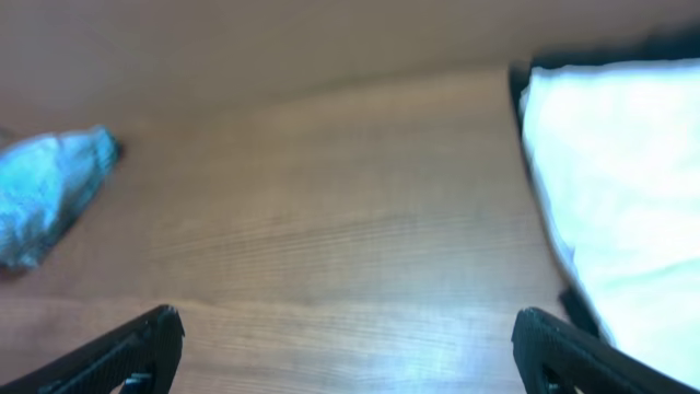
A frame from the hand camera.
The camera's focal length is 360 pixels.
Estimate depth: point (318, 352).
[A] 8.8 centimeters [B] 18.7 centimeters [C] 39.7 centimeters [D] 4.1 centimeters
[C]
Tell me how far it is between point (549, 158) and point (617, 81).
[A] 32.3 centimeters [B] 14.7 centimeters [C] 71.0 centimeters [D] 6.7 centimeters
[B]
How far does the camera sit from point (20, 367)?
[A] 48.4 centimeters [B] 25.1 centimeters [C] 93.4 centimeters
[A]
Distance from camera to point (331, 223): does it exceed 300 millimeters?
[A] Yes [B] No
[A]
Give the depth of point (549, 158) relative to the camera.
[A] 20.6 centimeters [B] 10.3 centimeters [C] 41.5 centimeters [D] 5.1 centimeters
[C]
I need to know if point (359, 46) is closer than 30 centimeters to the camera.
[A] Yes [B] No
[B]
